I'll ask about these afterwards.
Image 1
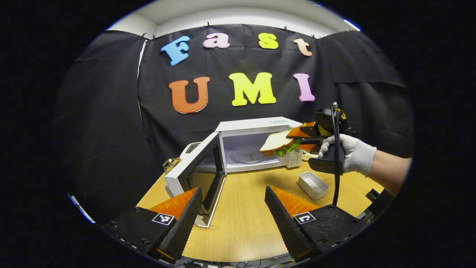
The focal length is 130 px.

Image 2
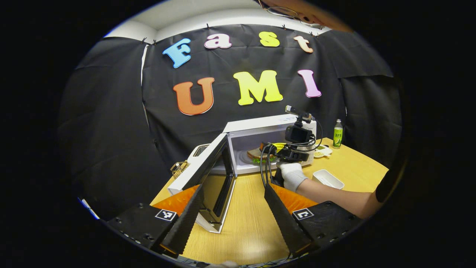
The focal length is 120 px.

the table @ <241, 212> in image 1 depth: 12.4 inches
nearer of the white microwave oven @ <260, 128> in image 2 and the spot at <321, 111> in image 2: The white microwave oven @ <260, 128> in image 2
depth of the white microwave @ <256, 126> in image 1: 20.5 inches
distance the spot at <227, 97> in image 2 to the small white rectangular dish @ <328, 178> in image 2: 31.3 inches
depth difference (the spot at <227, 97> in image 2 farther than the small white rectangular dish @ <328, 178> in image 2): 17.9 inches
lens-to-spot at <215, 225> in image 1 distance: 10.2 inches
